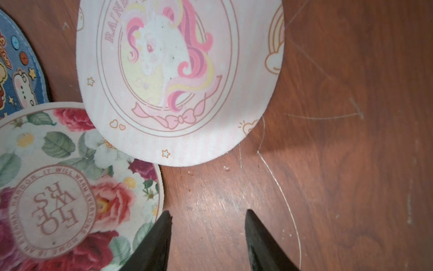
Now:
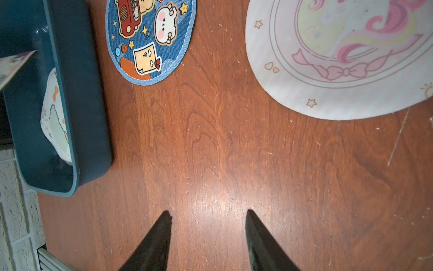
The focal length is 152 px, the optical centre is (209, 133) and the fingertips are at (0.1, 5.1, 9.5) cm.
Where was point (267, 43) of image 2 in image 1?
[105, 100]
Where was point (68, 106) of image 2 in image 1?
out of view
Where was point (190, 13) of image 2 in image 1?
[39, 78]
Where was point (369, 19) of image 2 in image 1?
[178, 66]
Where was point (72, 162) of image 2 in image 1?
out of view
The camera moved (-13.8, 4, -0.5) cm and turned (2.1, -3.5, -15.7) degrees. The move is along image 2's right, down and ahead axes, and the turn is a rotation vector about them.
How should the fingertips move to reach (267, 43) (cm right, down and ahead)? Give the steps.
Match in image 1: (105, 100)
Lens distortion: small
With the camera's turn undone = (105, 100) rotated by (-2.1, 3.5, 15.7) degrees = (130, 82)
Disparity in x = 130 - 267 = -137 px
Pixels from centre = 130 - 209 = -79 px
Depth = (focal length * move right - pixels from centre * move ahead) / disparity = (152 * (-13.8) - (-79) * (-0.5)) / (-137) = (-2097.6 - 39.5) / (-137) = -2137.1 / (-137) = 15.6 cm
Right of the camera ≈ 6.0 cm
Down from the camera ≈ -8.6 cm
From the fingertips = (right, down, depth) - fingertips = (6.0, -8.6, 15.6) - (0.1, 5.1, 9.5) = (5.9, -13.7, 6.1) cm
Would closing now pinch that exact spot? no
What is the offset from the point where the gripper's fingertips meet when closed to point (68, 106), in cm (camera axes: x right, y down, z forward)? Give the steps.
Match in image 1: out of view, so can't triangulate
Depth by eye ≈ 22.5 cm
Right of the camera ≈ -21.0 cm
Down from the camera ≈ -3.6 cm
From the fingertips = (right, down, depth) - fingertips = (-21.0, -3.6, 22.5) - (0.1, 5.1, 9.5) = (-21.1, -8.7, 13.0) cm
Would closing now pinch that exact spot? no
